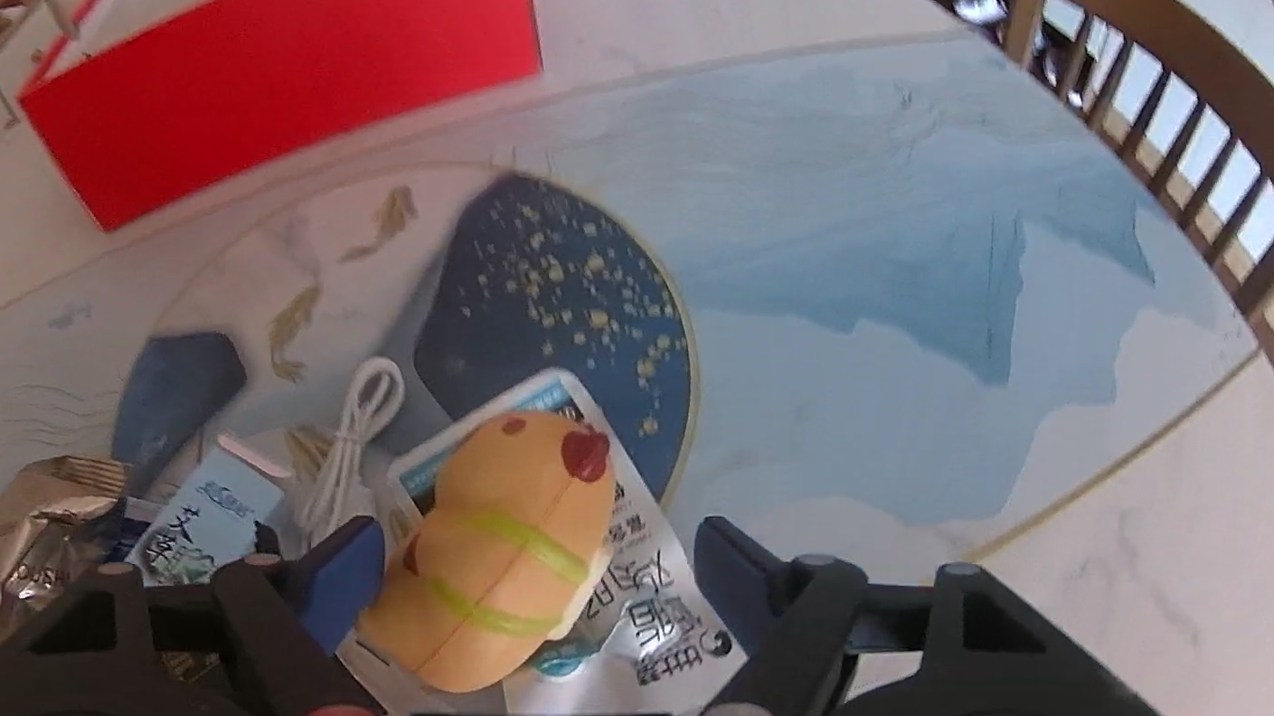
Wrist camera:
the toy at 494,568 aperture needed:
3.9 centimetres
